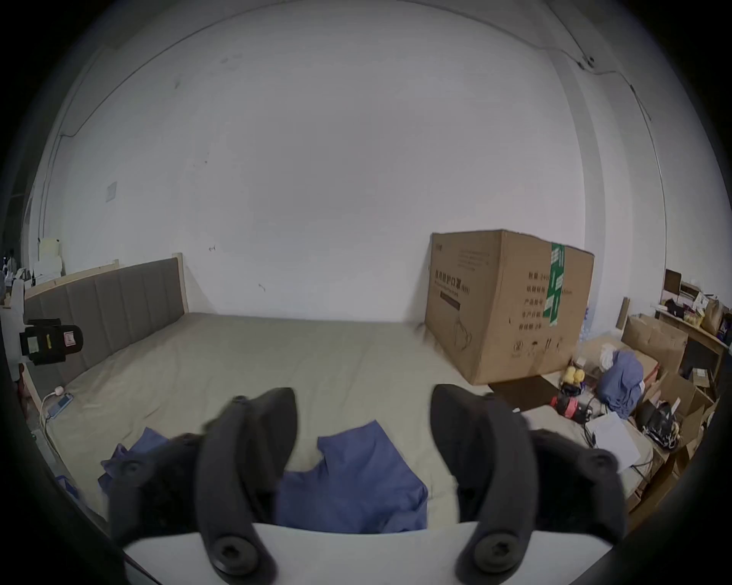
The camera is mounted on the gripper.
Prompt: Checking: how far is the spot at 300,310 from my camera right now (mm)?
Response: 1155 millimetres

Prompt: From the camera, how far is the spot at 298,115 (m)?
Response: 0.898 metres

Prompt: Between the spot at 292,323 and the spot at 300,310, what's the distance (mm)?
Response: 109 millimetres

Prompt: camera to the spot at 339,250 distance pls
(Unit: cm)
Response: 109.4 centimetres

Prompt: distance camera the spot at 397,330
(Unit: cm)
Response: 105.6 centimetres

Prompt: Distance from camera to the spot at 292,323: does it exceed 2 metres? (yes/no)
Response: No

